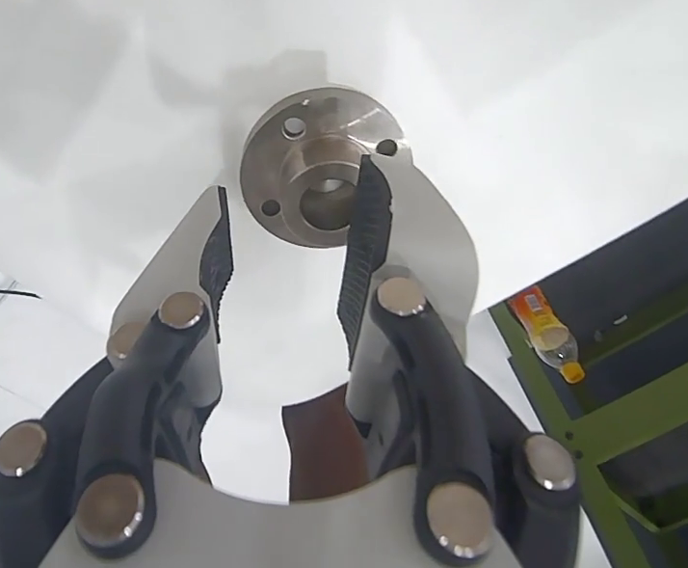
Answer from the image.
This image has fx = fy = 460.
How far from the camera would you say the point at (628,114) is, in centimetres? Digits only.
15.3
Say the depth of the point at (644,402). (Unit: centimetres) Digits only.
64.7
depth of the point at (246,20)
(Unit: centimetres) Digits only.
12.0
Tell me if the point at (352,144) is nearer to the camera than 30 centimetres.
Yes.
